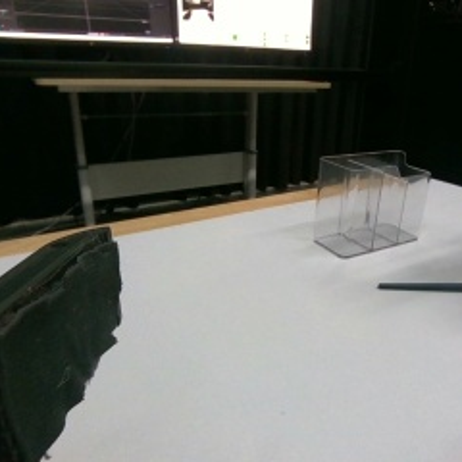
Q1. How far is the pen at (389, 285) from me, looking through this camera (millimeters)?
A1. It's roughly 410 mm from the lens.

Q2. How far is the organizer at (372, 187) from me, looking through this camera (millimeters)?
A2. It's roughly 450 mm from the lens.

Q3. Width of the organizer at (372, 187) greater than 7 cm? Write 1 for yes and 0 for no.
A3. 1

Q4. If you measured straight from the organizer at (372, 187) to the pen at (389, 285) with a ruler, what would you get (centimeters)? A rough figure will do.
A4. Close to 11 cm.

